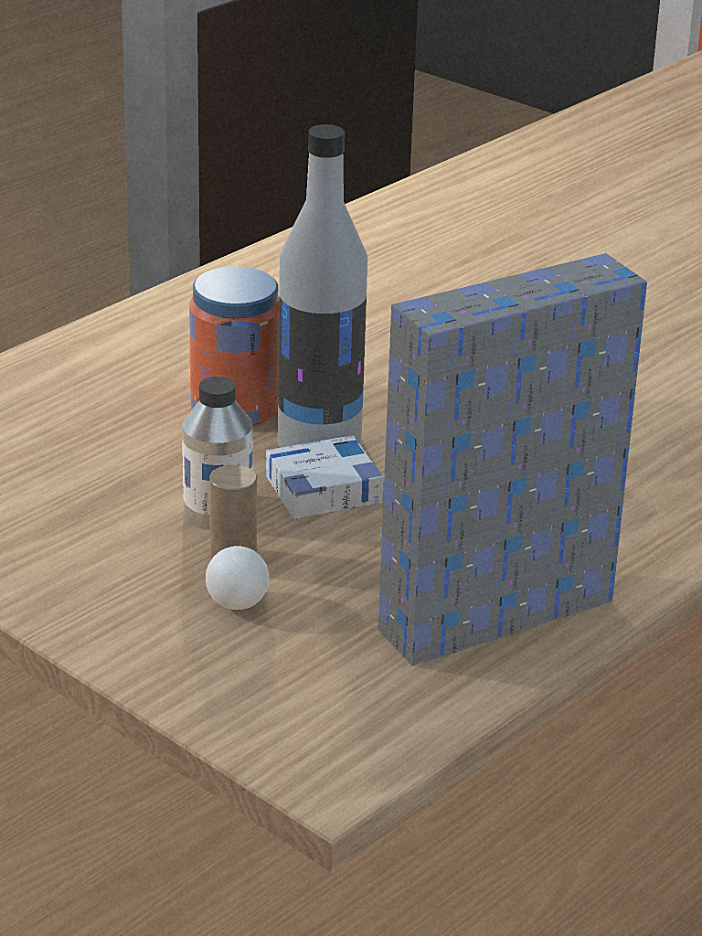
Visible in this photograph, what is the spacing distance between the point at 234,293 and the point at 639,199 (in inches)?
26.33

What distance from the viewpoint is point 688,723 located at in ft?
10.313

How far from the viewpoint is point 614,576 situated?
1.791m

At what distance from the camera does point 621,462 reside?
173.1cm

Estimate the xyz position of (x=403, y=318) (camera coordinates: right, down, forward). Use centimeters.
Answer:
(3.8, -10.7, 159.8)

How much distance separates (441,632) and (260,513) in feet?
0.823

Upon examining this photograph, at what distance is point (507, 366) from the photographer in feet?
5.324

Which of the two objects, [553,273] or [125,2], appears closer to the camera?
[553,273]

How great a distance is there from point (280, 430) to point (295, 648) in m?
0.303

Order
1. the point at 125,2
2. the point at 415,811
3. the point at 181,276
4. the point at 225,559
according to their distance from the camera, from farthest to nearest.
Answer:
the point at 125,2
the point at 181,276
the point at 225,559
the point at 415,811

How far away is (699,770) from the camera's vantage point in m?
3.056

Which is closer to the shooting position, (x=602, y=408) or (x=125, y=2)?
(x=602, y=408)

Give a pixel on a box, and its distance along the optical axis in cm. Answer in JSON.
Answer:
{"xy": [506, 453], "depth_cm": 166.5}

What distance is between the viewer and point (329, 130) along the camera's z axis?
1852mm

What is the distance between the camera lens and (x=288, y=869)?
2863 mm

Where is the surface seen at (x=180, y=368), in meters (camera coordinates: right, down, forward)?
(-0.162, -0.094, 2.115)

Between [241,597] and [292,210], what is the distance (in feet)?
5.309

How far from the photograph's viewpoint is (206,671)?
1712 millimetres
